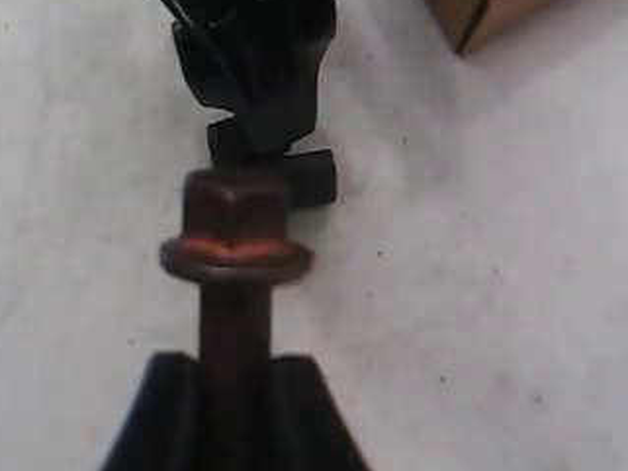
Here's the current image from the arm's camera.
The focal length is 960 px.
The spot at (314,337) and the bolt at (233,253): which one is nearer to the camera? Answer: the bolt at (233,253)
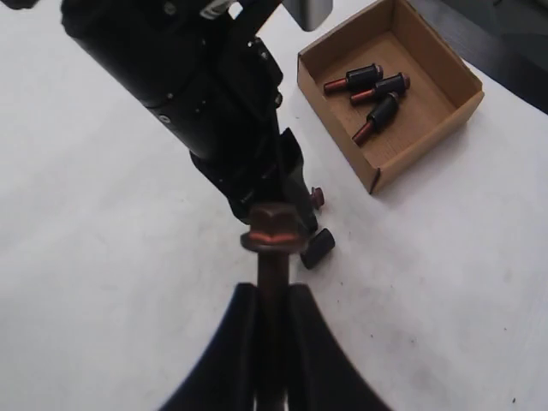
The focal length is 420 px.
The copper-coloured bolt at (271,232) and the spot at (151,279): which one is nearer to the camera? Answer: the copper-coloured bolt at (271,232)
